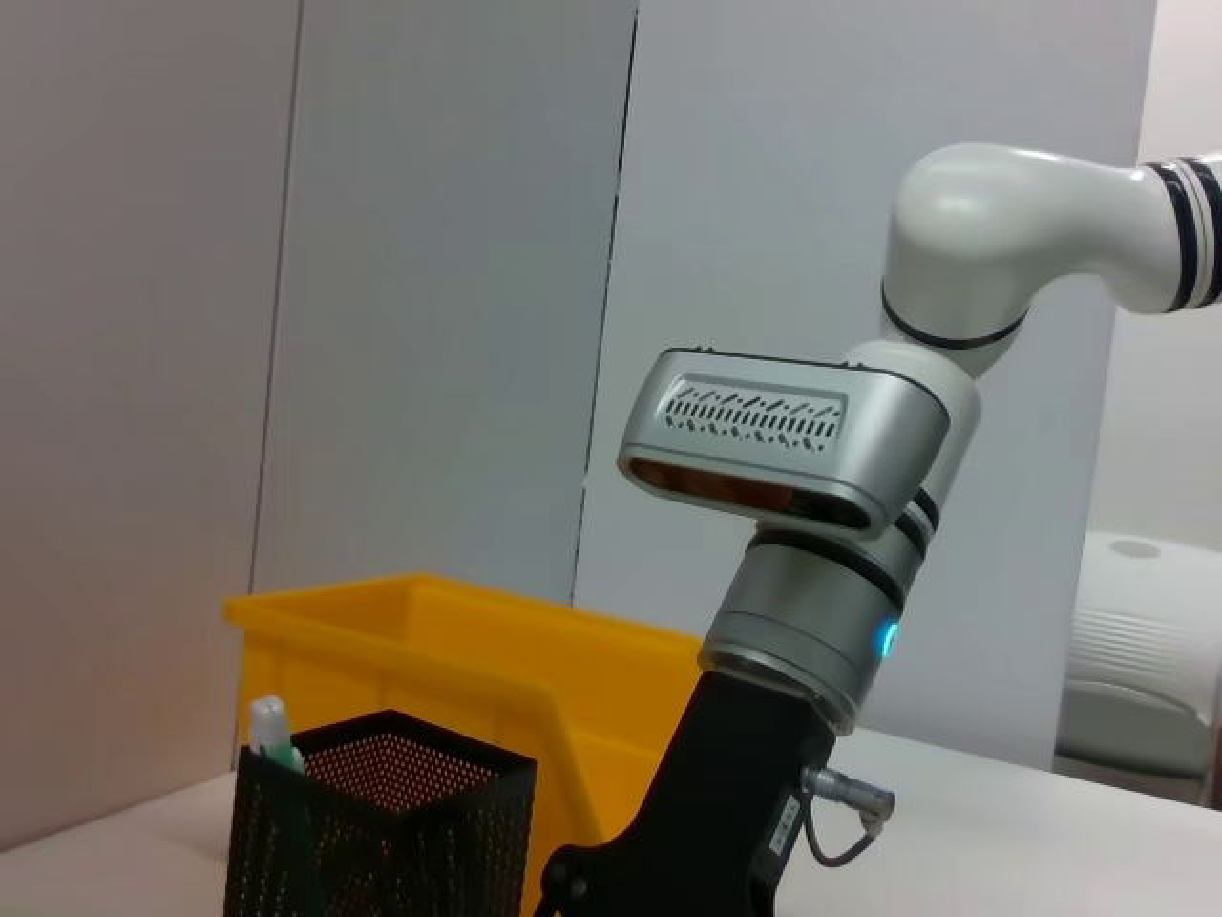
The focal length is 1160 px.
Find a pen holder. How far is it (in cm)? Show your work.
Pixel: (380, 822)
Edge pixels: (233, 813), (531, 813)
Span in pixels = 531 − 233 = 298 px
True span ≈ 9.7 cm
Depth = focal length × true span / span in pixels = 1160 × 9.7 / 298 = 37.8 cm
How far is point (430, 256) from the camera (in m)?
0.76
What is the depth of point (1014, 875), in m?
0.64
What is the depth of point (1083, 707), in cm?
258.4
